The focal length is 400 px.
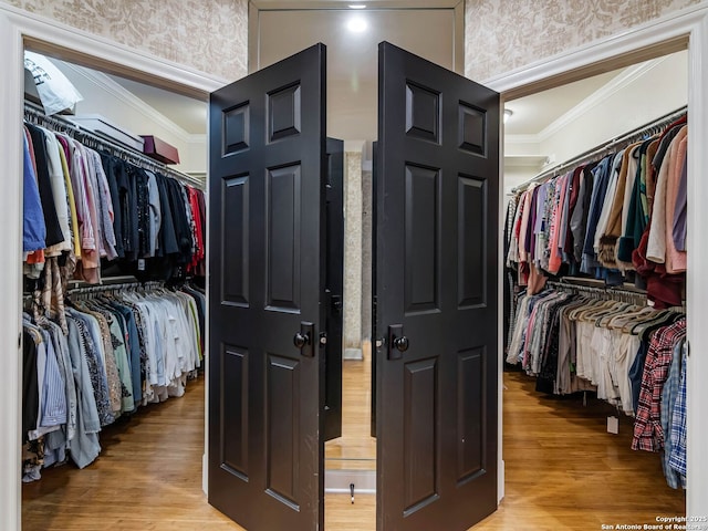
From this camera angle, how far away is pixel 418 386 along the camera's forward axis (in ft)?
5.24

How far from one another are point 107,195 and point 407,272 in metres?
1.89

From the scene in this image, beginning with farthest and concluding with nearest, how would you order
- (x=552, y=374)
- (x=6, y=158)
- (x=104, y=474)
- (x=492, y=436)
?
1. (x=552, y=374)
2. (x=104, y=474)
3. (x=492, y=436)
4. (x=6, y=158)

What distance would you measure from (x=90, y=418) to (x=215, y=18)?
2243mm

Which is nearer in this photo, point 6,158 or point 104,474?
point 6,158

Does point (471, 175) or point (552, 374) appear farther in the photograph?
point (552, 374)

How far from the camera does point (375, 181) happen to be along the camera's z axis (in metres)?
1.84

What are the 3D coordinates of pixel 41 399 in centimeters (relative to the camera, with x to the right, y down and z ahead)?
(-149, 64, 190)

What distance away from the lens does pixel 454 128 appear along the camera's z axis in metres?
1.69

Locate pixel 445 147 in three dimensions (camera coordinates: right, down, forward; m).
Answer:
(0.38, -0.49, 1.66)

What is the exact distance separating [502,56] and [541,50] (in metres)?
0.18

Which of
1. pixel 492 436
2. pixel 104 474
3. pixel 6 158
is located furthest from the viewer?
pixel 104 474

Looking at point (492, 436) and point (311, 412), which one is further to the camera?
point (492, 436)

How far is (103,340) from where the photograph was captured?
2408 mm

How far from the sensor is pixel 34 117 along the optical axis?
2.21m

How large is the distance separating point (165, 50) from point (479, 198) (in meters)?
1.56

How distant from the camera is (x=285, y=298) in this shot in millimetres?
1601

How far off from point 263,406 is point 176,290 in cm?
229

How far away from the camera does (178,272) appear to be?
3402 mm

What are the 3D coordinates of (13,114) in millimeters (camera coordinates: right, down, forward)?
(-1236, -549, 1448)

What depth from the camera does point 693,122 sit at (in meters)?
1.44

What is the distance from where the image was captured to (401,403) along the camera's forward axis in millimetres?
1548

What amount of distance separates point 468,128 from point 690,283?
3.37 ft
